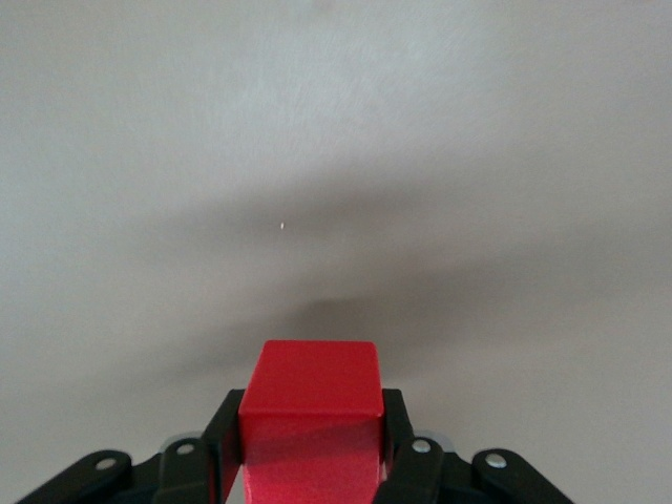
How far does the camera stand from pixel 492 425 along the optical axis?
0.900 ft

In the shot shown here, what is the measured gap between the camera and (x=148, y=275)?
0.241 m

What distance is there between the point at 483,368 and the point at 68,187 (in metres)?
0.271

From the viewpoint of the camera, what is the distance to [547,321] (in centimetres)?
25.4

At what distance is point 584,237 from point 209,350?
0.238 meters

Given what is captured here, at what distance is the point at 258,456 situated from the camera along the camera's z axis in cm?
13.4

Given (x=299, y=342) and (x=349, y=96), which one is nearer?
(x=299, y=342)

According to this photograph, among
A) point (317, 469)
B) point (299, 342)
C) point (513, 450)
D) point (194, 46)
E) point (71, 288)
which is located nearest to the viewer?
point (317, 469)

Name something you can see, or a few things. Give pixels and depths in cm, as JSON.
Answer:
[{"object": "red block", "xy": [311, 394], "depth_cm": 13.8}]

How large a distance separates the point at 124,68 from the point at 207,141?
0.054 metres

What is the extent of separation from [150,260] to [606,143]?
26.8 centimetres

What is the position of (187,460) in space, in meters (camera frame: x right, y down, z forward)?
(-0.041, 0.055, 0.108)

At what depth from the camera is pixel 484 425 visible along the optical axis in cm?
27.4

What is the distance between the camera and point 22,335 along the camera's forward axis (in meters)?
0.250

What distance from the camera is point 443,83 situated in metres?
0.215

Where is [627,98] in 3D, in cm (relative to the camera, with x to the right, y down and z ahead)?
(15.6, -8.6, 21.8)

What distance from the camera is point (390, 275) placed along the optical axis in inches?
9.59

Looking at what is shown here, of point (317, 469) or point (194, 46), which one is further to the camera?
point (194, 46)
